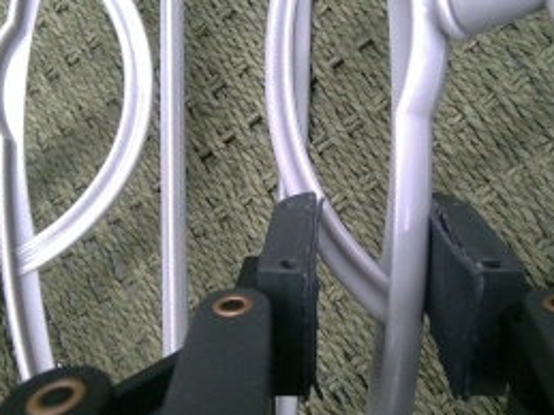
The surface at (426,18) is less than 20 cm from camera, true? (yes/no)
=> Yes.
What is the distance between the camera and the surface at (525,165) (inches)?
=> 6.0 in.
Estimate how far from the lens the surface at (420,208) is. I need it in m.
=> 0.091 m.
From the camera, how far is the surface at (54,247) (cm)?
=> 15.8 cm.
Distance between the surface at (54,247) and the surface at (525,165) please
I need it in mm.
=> 160 mm.
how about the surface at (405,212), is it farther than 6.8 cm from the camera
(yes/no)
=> Yes.
